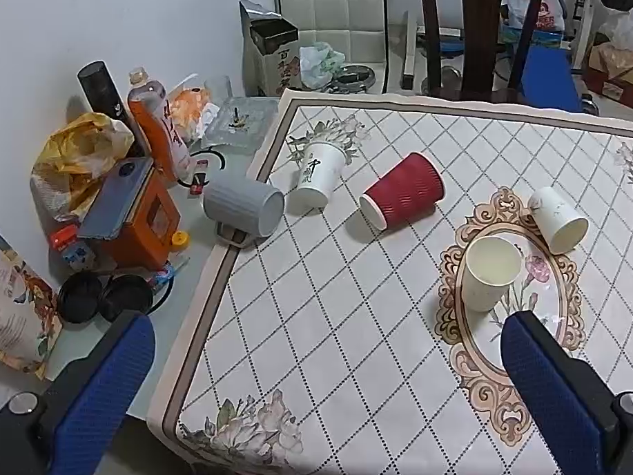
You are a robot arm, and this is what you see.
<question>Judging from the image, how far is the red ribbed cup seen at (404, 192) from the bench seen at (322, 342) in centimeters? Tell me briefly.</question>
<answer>23.9 cm</answer>
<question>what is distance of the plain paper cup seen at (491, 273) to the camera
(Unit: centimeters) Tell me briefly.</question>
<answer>46.9 cm from the camera.</answer>
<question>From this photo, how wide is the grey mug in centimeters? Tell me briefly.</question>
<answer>Roughly 12.2 cm.</answer>
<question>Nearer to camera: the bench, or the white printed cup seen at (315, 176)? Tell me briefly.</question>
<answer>The bench is in front.</answer>
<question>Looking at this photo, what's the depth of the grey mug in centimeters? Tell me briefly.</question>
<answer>It's roughly 60.1 cm from the lens.</answer>
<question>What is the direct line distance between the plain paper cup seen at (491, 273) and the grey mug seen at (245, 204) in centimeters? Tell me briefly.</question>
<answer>Estimated: 34.8 cm.</answer>
